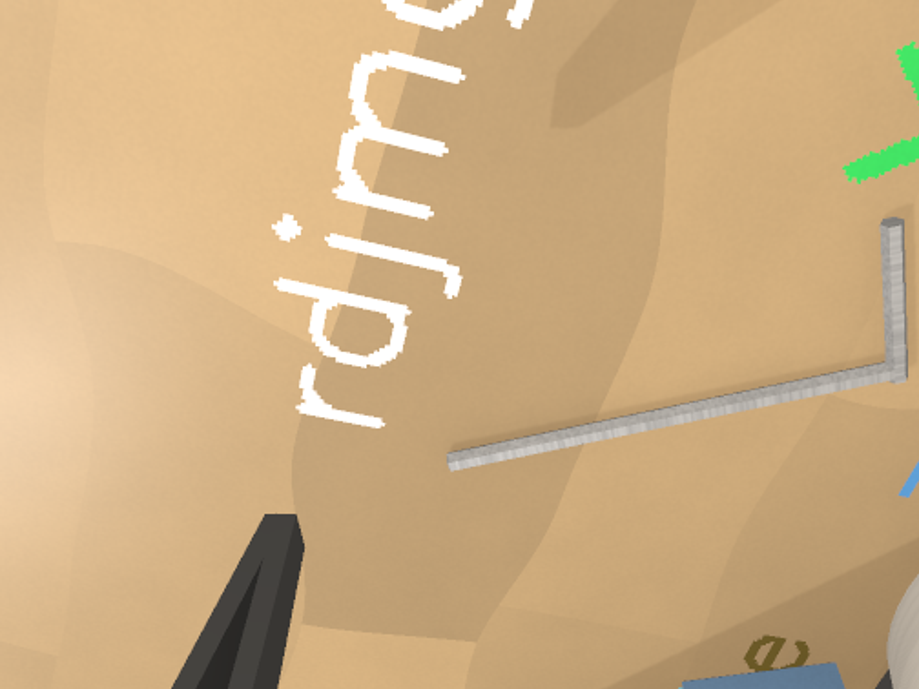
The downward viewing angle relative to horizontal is 59 degrees.
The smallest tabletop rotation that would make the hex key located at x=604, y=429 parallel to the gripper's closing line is 14 degrees.
